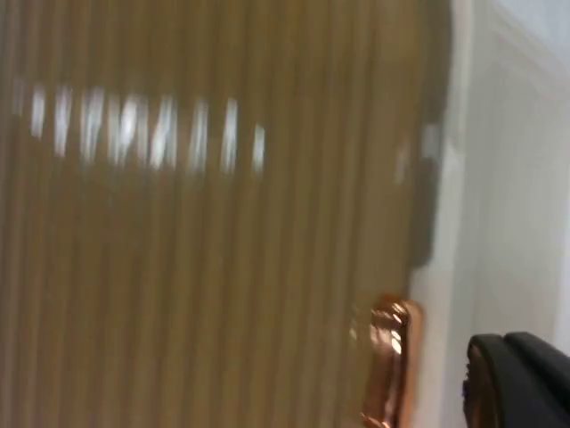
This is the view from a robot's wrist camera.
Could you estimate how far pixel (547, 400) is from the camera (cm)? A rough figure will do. 11 cm
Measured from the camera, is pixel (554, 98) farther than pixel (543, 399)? yep
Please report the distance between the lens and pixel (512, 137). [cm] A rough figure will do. 27 cm
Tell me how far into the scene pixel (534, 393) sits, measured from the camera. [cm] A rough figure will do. 11 cm
